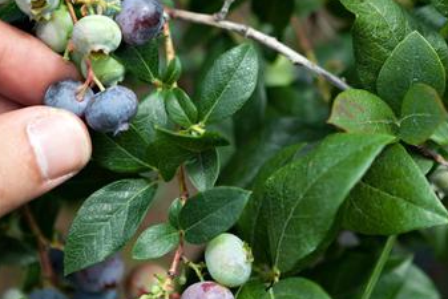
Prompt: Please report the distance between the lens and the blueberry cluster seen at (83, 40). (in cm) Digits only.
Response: 30.6

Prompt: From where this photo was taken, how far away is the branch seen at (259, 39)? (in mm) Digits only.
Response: 328

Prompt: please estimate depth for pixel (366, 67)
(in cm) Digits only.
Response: 32.6

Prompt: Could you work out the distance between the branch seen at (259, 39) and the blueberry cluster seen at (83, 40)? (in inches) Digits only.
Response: 1.9

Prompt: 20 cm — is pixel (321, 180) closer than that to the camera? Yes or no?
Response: No

